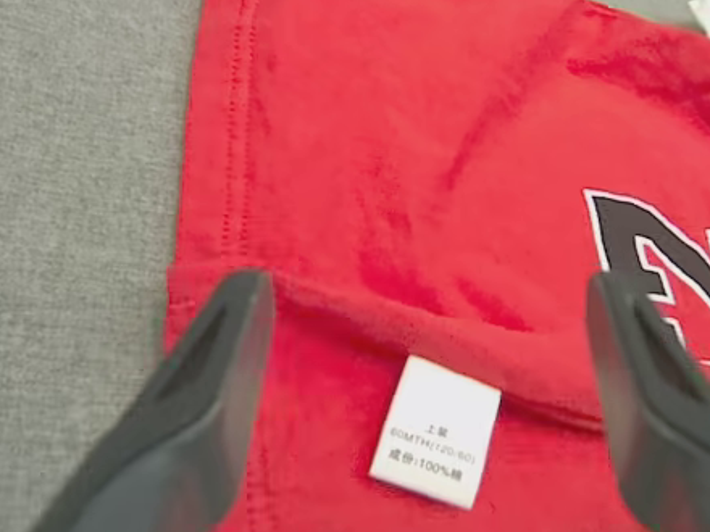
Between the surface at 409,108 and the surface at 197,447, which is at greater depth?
The surface at 409,108
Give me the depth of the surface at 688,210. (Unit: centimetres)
Around 28.3 cm
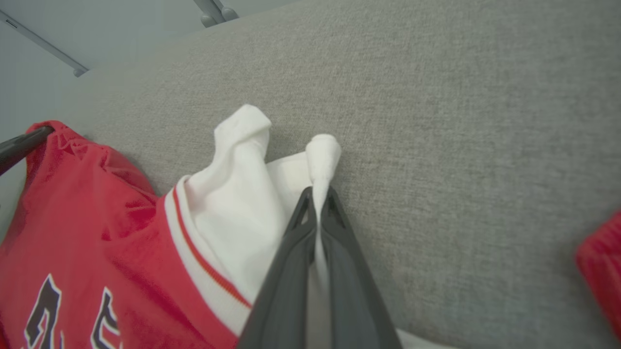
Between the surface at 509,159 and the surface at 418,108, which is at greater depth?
The surface at 418,108
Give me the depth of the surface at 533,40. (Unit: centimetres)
Around 9.4 cm
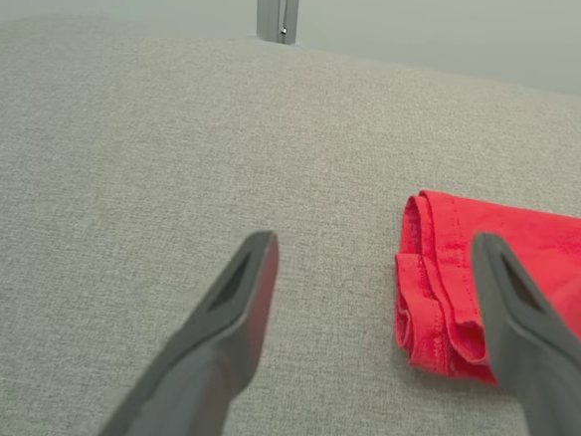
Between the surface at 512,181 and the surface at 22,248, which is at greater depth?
The surface at 512,181
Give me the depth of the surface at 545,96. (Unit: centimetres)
Around 46.7 cm
